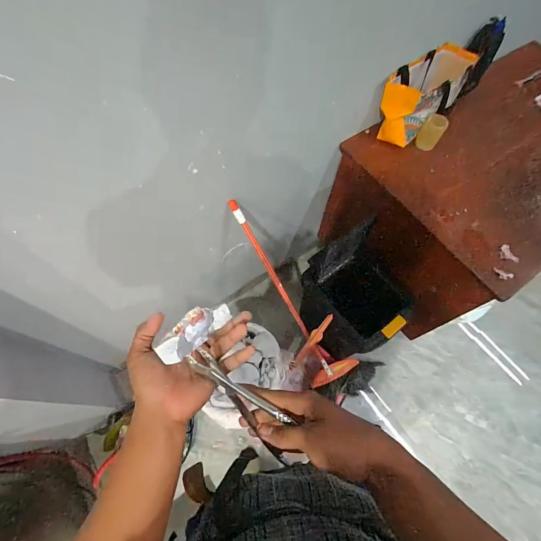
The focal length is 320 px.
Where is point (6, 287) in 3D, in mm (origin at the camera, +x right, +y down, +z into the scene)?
(-583, 38, 701)

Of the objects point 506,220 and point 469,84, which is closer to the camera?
point 506,220

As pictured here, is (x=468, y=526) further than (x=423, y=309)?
No

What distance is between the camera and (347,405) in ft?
4.343

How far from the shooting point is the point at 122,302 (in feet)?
3.089

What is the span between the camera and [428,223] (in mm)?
961

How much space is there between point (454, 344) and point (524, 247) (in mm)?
706

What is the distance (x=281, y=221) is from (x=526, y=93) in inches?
39.30

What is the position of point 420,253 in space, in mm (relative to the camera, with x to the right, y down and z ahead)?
(472, -53, 1003)

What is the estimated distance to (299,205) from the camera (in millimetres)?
1144

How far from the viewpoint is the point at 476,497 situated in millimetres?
1219

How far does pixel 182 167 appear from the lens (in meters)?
0.722

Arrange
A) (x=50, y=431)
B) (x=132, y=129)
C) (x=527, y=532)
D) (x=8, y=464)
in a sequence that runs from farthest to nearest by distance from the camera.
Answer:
(x=527, y=532), (x=50, y=431), (x=8, y=464), (x=132, y=129)

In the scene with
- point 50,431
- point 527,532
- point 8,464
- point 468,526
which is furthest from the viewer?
point 527,532

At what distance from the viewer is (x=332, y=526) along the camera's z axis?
0.336m

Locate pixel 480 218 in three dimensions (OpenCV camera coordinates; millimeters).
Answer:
(600, -148, 908)

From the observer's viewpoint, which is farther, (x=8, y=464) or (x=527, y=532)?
(x=527, y=532)

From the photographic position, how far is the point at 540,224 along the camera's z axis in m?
0.873

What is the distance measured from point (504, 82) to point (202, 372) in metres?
1.541

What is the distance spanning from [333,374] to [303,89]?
1.071 meters

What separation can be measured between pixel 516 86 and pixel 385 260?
82.9 centimetres

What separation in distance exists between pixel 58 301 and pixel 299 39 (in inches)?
36.61

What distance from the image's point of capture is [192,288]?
3.639 ft
